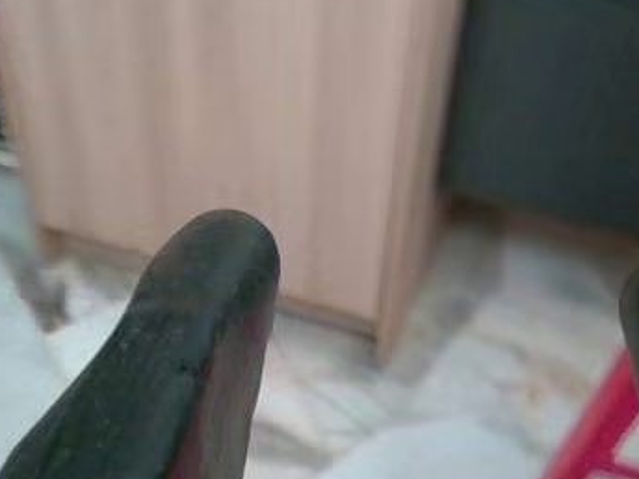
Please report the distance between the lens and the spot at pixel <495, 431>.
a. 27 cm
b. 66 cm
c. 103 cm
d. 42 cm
c. 103 cm
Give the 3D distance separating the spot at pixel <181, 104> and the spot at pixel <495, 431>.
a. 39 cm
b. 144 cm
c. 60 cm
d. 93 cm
c. 60 cm
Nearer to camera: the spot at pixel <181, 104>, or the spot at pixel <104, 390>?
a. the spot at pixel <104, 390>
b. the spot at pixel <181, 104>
a. the spot at pixel <104, 390>
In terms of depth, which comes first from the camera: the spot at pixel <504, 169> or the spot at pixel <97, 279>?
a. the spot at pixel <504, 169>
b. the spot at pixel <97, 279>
a. the spot at pixel <504, 169>
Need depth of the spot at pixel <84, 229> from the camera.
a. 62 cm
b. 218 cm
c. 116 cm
c. 116 cm
